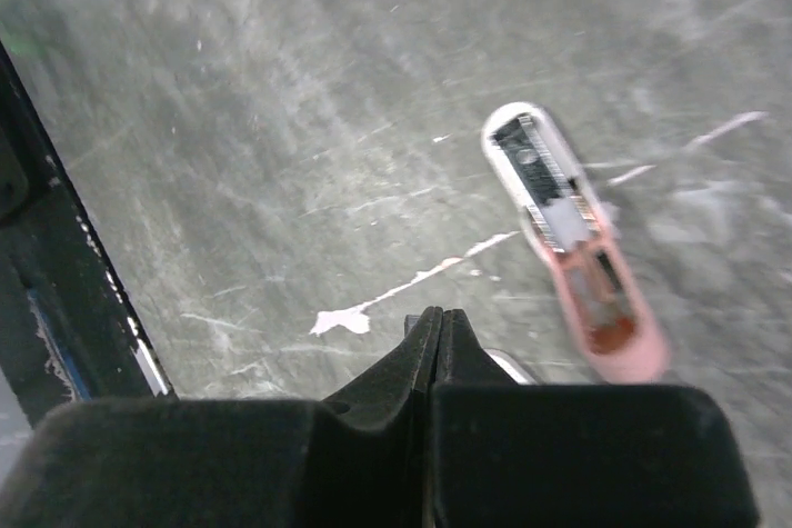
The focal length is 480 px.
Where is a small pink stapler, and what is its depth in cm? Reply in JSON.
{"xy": [568, 228], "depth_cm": 18.7}
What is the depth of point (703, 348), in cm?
18.8
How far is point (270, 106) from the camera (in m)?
0.227
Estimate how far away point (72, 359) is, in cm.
28.8
